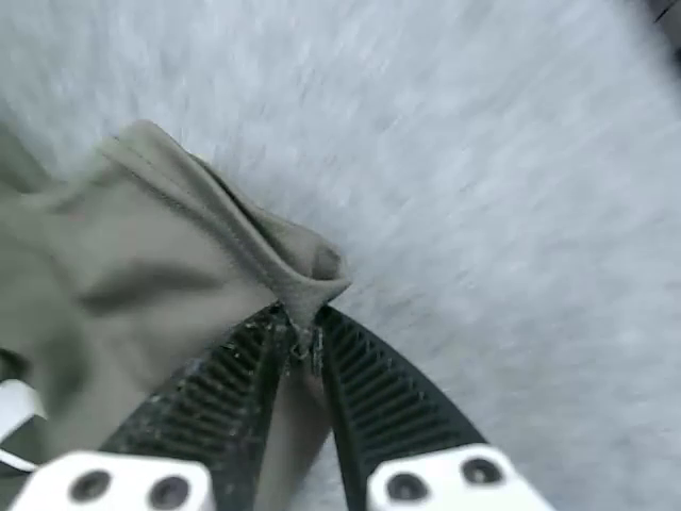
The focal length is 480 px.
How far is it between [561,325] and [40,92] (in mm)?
266

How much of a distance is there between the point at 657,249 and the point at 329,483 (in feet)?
0.668

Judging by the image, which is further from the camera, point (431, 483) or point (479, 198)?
point (479, 198)

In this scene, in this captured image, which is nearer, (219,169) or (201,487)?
(201,487)

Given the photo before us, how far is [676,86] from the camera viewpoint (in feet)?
0.835

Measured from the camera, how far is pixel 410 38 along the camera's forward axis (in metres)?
0.232

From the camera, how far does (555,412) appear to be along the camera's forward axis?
0.799ft

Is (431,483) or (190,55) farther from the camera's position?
(190,55)

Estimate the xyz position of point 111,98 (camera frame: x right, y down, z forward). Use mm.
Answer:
(-98, -65, 213)

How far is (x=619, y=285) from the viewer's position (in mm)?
250

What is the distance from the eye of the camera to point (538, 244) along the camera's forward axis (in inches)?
9.54

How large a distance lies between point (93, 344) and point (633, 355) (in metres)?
0.260

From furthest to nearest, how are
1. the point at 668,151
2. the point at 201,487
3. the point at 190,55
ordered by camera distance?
the point at 668,151
the point at 190,55
the point at 201,487

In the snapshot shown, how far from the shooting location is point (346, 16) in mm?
227

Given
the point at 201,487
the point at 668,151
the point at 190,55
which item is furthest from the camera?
the point at 668,151

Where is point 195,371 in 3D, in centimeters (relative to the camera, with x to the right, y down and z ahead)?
(-2.9, 2.6, 10.1)

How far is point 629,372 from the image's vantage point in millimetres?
251

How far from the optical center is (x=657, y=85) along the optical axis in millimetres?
253

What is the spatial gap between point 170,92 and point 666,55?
253mm

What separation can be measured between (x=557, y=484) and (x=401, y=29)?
0.237 metres

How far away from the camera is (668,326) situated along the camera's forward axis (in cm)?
25.5

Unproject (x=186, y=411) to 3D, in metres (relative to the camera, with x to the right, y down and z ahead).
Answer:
(-0.027, 0.030, 0.090)

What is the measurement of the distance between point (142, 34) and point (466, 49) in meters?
0.151
